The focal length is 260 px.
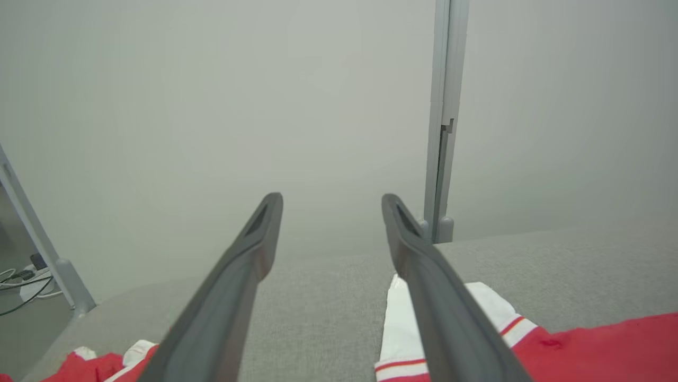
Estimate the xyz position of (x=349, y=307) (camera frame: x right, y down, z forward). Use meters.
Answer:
(0.011, 0.147, 0.304)

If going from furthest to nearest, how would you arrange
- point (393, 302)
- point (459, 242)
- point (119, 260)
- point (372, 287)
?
point (119, 260), point (459, 242), point (372, 287), point (393, 302)

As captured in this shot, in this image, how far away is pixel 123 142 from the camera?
54.9 centimetres

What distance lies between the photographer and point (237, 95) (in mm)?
536

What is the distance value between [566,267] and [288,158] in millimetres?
522

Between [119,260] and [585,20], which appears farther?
[119,260]

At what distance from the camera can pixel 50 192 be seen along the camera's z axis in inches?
22.60

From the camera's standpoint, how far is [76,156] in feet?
1.800

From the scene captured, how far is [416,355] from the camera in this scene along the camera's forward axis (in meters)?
0.236

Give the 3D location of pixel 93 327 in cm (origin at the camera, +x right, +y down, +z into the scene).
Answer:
(-32.4, 19.0, 32.1)

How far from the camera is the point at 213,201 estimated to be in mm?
623

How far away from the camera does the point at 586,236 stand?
396 millimetres

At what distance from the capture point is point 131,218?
62.0 cm

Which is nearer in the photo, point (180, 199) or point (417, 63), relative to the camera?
point (417, 63)

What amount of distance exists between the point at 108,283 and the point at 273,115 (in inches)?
26.16

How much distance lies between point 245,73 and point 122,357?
484mm

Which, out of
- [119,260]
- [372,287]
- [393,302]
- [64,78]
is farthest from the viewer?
[119,260]

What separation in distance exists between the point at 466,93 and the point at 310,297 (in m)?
0.535

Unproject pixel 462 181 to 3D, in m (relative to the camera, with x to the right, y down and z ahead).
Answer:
(0.316, -0.003, 0.668)

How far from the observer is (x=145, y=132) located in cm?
54.6

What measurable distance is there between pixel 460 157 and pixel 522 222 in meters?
0.297

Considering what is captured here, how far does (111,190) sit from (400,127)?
27.01 inches
